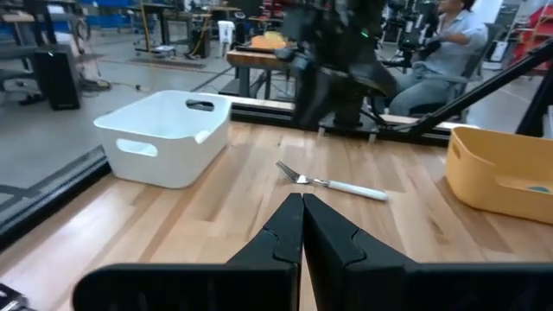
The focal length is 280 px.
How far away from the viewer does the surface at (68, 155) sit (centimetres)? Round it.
approx. 209 cm
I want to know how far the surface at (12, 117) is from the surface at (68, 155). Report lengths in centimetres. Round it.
approx. 112 cm
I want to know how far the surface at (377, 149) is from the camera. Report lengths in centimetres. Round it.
approx. 56 cm
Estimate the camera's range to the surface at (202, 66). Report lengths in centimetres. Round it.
approx. 492 cm
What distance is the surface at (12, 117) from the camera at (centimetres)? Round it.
approx. 261 cm
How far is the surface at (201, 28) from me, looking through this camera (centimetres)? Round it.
approx. 536 cm
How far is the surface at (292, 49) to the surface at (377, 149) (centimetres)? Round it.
approx. 28 cm
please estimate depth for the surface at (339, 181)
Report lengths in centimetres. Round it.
approx. 44 cm
